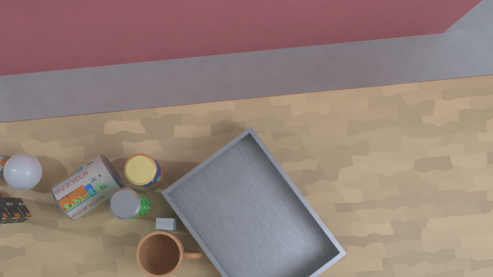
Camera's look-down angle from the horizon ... 84°
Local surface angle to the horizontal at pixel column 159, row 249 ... 0°
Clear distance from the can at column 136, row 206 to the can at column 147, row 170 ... 0.9 centimeters
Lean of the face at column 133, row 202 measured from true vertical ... 90°
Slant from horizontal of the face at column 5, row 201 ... 90°
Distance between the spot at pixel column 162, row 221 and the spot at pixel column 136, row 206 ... 8.4 centimeters
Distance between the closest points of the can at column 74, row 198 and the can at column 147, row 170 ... 2.3 centimeters
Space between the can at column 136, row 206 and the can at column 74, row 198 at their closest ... 0.6 centimeters
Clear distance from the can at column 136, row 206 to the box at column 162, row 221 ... 2.4 centimeters
